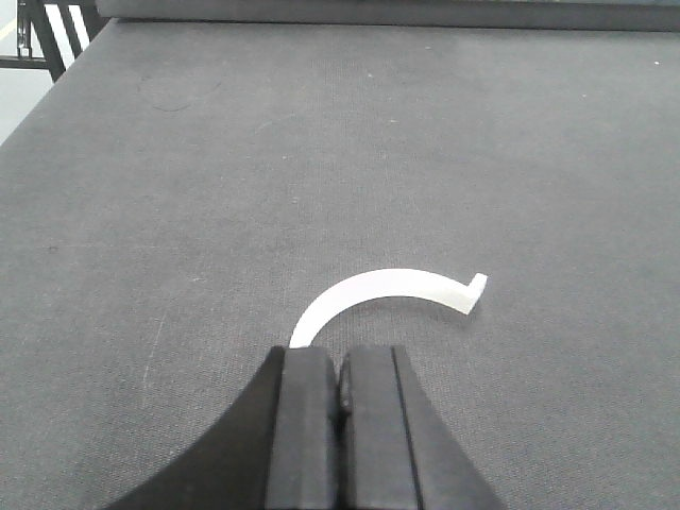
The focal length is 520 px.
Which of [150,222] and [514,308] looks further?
[150,222]

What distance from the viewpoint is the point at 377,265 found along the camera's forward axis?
434 millimetres

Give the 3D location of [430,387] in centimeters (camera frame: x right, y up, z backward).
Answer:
(6.8, -10.3, -34.9)

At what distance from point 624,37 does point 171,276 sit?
0.752 meters

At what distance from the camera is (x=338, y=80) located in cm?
68.6

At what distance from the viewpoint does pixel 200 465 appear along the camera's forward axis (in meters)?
0.073

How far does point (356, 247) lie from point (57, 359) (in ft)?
0.783

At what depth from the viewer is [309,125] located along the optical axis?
1.965 ft

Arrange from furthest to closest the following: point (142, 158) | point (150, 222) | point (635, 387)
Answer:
point (142, 158) → point (150, 222) → point (635, 387)

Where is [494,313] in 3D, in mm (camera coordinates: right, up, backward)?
(125, -62, -397)

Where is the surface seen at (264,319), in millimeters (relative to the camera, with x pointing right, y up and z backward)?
(-48, -66, -392)

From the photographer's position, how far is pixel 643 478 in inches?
12.04

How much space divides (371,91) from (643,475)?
19.34 inches

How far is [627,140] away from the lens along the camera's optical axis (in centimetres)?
58.2

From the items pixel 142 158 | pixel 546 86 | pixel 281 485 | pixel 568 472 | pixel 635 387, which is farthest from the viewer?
pixel 546 86

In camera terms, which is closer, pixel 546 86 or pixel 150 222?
pixel 150 222

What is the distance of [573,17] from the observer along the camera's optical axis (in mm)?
807

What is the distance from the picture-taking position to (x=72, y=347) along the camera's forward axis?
1.222ft

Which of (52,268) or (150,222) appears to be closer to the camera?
(52,268)

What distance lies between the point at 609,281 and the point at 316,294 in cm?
23.4

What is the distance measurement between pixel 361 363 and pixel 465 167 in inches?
18.50

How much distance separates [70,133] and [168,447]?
408mm

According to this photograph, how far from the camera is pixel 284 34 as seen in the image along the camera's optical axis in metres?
0.797
